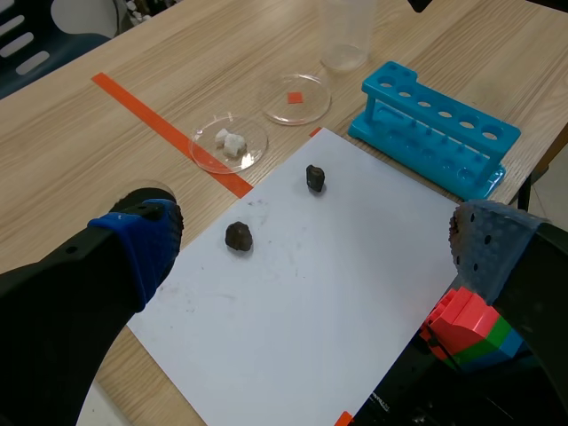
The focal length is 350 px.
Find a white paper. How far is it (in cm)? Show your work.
Pixel: (311, 302)
Endpoints: (212, 224), (394, 361)
Size in the image = √((394 - 212)² + (361 - 224)²) = 228 px
Physical size ≈ 20.9 cm
Depth = focal length × physical size / size in the image = 350 × 20.9 / 228 = 32.1 cm
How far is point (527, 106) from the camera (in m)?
0.423
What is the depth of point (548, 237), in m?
0.075
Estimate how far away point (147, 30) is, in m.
0.564
